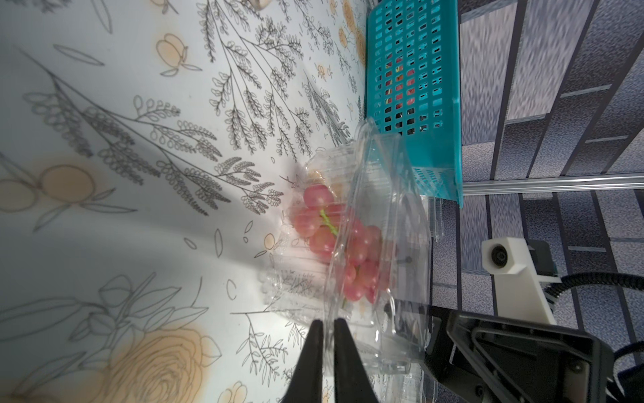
Which direction, up or down in its own view, must the hand go to point right at the teal basket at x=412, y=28?
Answer:
Up
does the tool need to go right to center on the teal basket
(yes/no)
Answer:
Yes
How much farther forward along the approach axis is the teal basket than the fingertips? (in cm)
Answer:
24.4 cm
